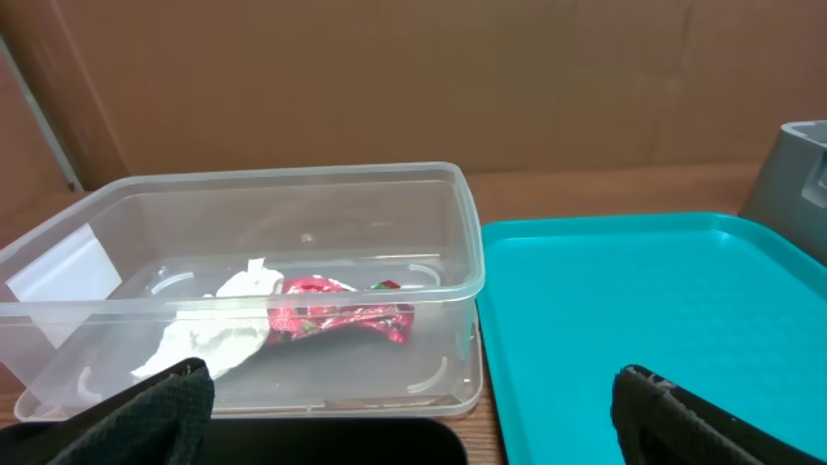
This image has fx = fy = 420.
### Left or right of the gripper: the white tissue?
left

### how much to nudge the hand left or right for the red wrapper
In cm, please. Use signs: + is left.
+9.3

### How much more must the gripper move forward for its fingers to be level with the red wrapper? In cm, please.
18.1

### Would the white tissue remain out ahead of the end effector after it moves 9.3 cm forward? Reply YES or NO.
YES

